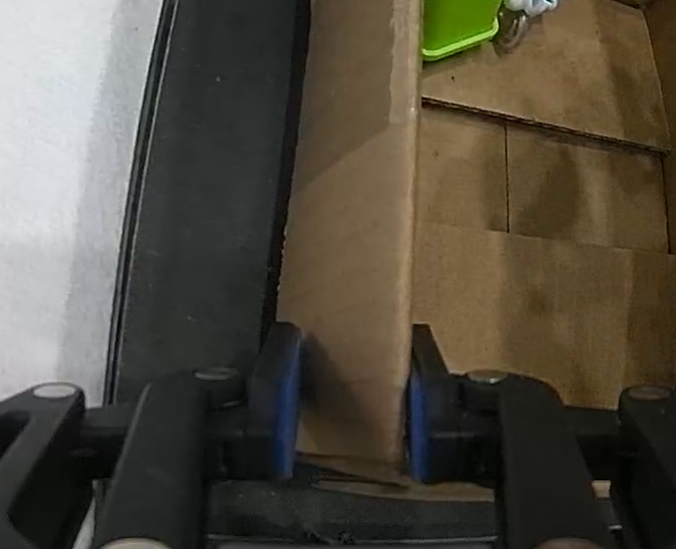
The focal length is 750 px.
**Question:** From the camera's point of view, which is nearer: the spot at <355, 240> or the spot at <452, 218>?
**Answer:** the spot at <355, 240>

**Question:** quick q: the spot at <18, 41> under 0.49 m from the cam? (yes/no)
**Answer:** yes

**Question:** Is the spot at <590, 330> in excess of 0.14 m from the lens? (yes/no)
**Answer:** yes

**Question:** Distance of the spot at <232, 100> from the lens?
**Answer:** 0.234 m

**Question:** Find the distance between the spot at <372, 115> and the camera.
**Answer:** 0.149 m

**Question:** Please tell me the depth of the spot at <363, 38> as seen from the camera.
**Answer:** 0.159 m

**Question:** Based on this photo, what's the distance between the spot at <452, 218> and the spot at <363, 38>?
**Answer:** 0.095 m

